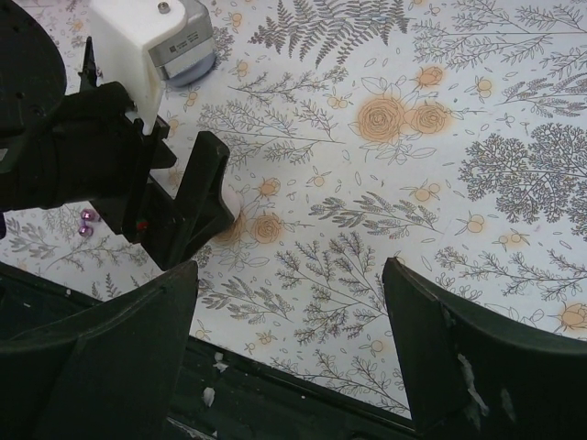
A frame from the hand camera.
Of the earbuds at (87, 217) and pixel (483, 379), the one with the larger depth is the earbuds at (87, 217).
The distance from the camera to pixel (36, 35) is 13.0 centimeters.
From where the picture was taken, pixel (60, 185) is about 19.6 centimeters away.
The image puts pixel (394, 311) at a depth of 13.4 centimeters.
